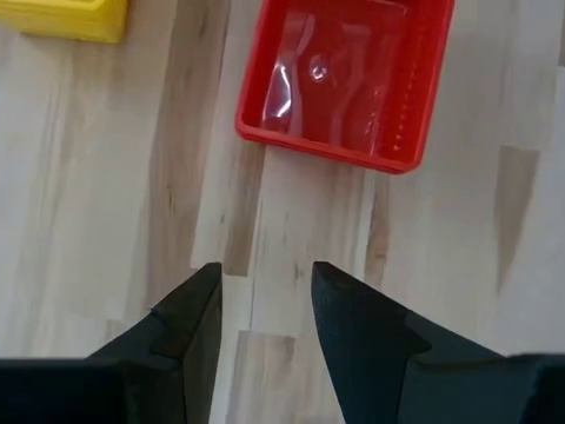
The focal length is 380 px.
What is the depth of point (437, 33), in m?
0.238
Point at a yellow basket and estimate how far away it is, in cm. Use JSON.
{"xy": [84, 19], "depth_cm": 25.0}
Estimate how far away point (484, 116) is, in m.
0.304
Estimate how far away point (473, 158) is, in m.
0.301
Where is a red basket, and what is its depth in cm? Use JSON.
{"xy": [337, 98], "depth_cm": 30.1}
